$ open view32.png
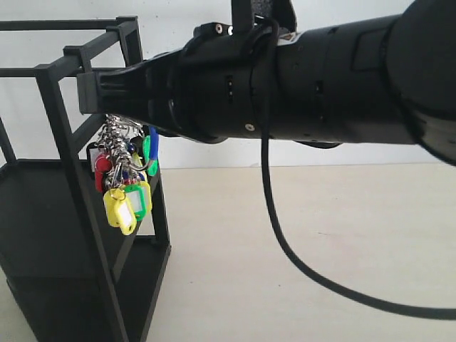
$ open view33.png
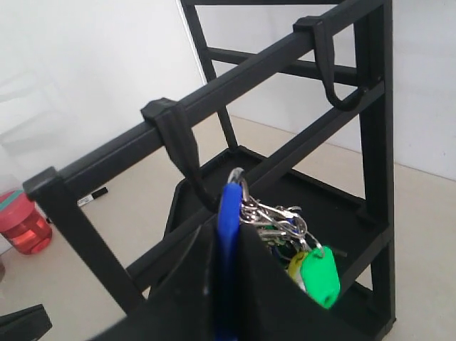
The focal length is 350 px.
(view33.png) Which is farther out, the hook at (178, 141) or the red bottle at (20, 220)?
red bottle

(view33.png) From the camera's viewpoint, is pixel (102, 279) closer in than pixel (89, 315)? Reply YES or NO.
YES.

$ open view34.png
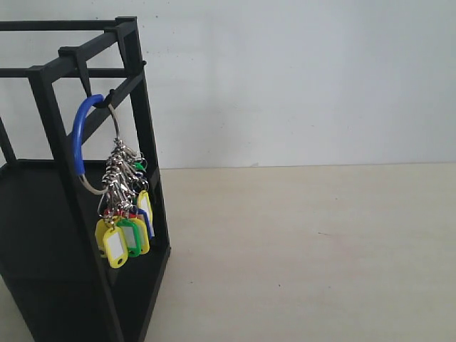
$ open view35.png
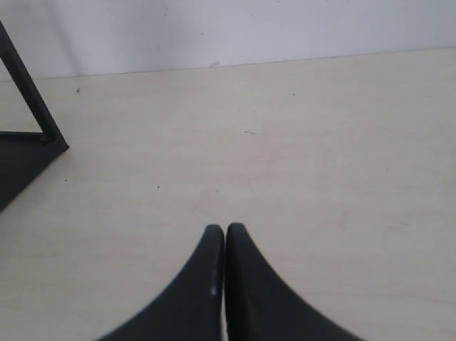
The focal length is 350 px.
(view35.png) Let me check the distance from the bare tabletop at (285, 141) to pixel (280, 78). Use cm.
19.2

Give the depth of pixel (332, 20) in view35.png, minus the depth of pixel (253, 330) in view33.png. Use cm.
54.1

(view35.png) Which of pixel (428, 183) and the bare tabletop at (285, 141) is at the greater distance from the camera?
bare tabletop at (285, 141)

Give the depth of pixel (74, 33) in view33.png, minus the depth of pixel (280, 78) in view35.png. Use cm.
11.1

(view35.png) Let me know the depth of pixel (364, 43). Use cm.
61.7

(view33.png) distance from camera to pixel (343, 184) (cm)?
62.8

